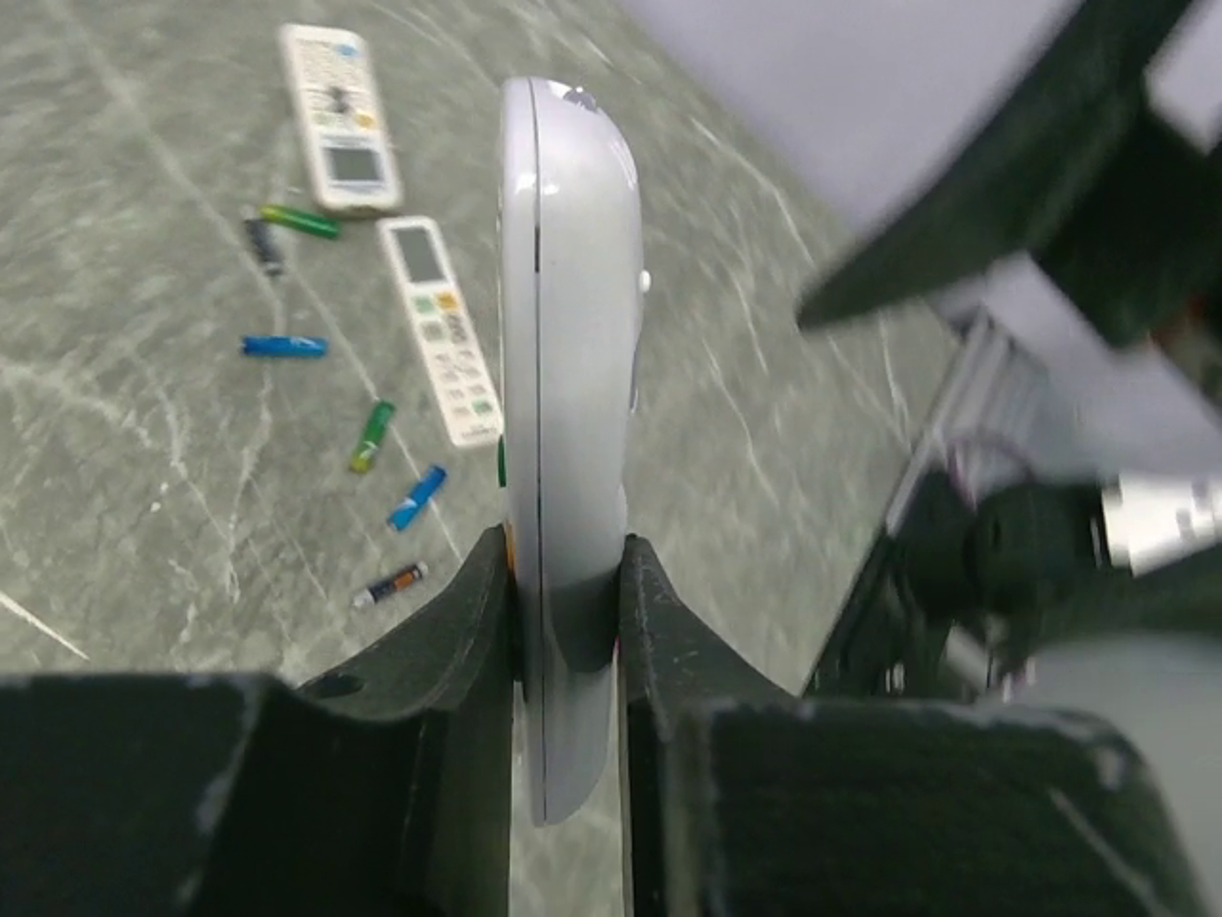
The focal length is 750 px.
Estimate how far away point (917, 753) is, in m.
0.04
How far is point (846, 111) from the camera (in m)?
0.63
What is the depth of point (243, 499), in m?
0.39
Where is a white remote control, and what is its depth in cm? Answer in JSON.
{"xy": [329, 67], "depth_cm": 46.1}
